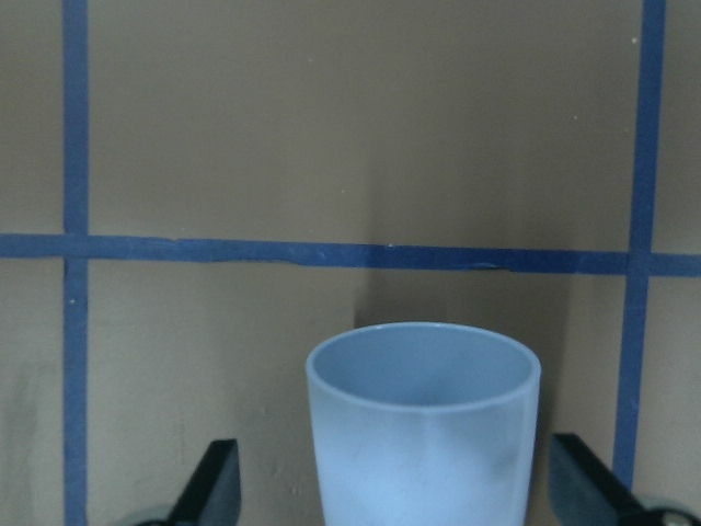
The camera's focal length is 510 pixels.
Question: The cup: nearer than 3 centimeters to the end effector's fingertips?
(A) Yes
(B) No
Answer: (A) Yes

